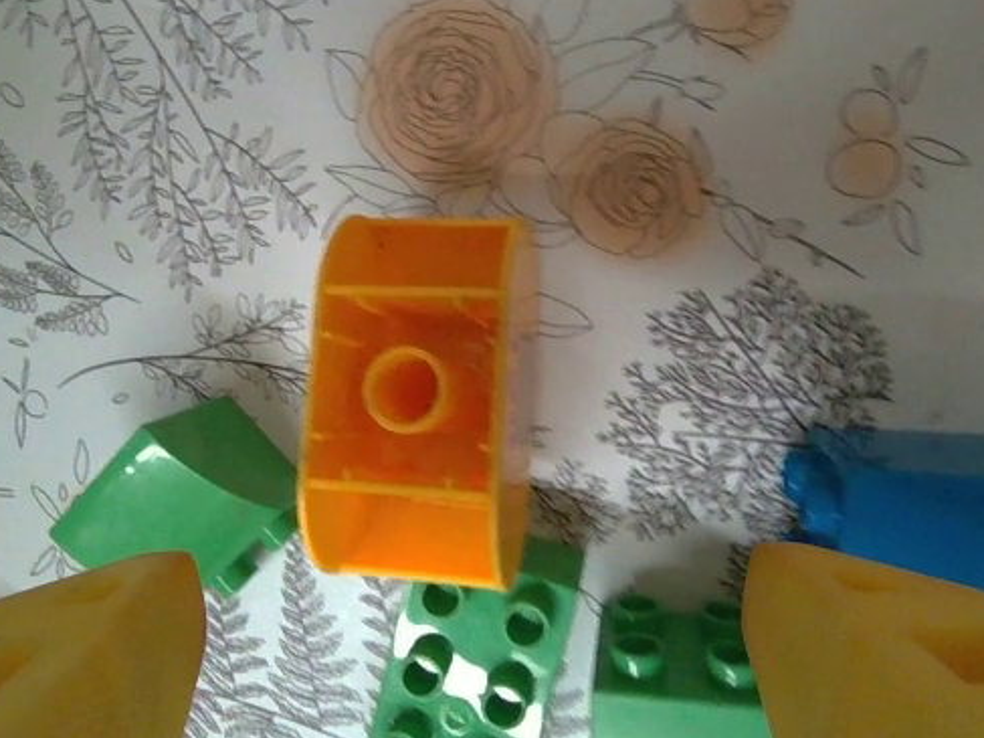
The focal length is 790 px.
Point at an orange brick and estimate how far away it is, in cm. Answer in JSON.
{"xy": [413, 401], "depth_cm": 12.7}
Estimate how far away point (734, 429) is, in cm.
15.3
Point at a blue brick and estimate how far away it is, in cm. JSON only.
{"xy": [954, 518], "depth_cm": 11.7}
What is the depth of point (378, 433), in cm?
12.7
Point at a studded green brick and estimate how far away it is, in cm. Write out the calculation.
Position in the image: (479, 700)
Edge pixels: (395, 640), (554, 679)
Size in the image = √((554 - 395)² + (679 - 640)²) = 164 px
Real size ≈ 3.0 cm
Depth = focal length × real size / size in the image = 790 × 3.0 / 164 = 14.5 cm
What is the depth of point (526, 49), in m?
0.159
